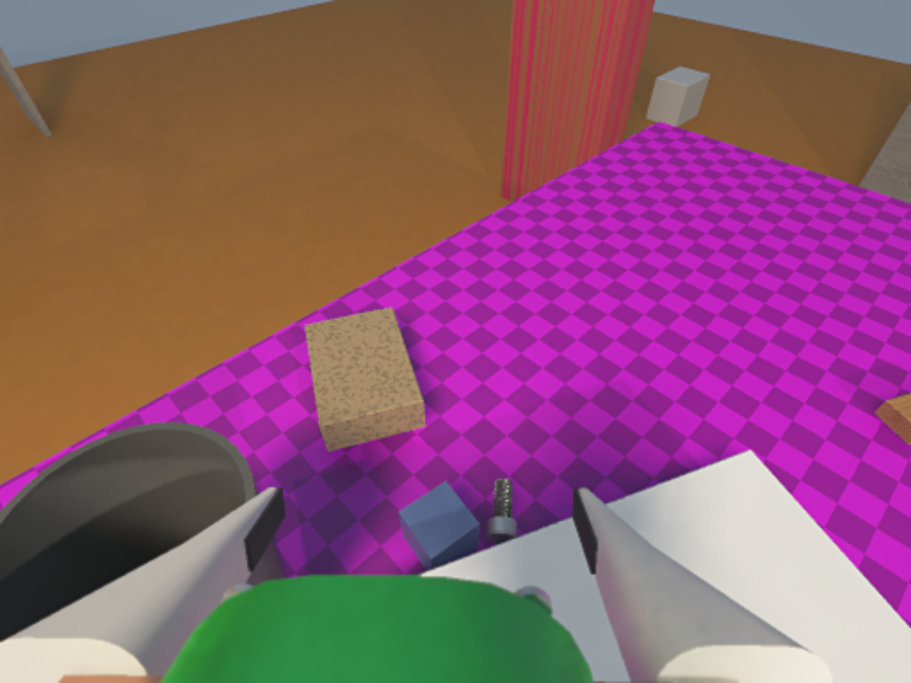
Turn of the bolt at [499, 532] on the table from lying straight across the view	85°
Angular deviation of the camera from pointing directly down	44°
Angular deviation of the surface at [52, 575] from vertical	6°
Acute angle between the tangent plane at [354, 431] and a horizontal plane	90°
